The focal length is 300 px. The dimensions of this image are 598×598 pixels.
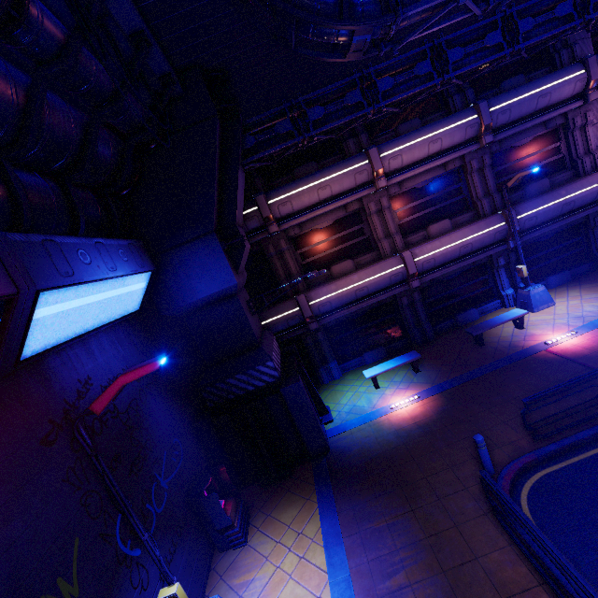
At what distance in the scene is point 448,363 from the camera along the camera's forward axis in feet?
40.6

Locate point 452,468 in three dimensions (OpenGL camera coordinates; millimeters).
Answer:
(4058, -4478, -7895)

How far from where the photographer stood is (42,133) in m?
5.46

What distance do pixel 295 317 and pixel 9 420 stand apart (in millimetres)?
9900

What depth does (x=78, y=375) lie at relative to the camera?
631 centimetres

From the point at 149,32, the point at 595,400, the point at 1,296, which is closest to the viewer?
the point at 1,296

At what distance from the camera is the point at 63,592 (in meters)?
4.45

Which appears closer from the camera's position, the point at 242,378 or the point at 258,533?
the point at 258,533

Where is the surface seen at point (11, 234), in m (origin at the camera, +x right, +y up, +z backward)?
(-4.53, 1.01, -4.72)

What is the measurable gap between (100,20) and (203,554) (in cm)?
1215

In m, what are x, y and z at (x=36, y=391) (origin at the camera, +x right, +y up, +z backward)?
(-4.64, -1.63, -5.30)

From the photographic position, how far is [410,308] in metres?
14.8

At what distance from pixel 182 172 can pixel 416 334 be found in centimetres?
1223

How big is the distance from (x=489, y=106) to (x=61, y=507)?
1818cm

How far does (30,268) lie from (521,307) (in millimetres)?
17477

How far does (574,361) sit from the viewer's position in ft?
32.1

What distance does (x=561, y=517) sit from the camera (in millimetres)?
6145

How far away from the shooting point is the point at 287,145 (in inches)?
394

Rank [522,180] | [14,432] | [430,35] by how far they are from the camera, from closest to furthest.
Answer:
[14,432] < [430,35] < [522,180]

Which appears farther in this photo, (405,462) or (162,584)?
(405,462)

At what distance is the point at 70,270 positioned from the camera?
5660 millimetres

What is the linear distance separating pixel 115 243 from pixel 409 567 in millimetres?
9946
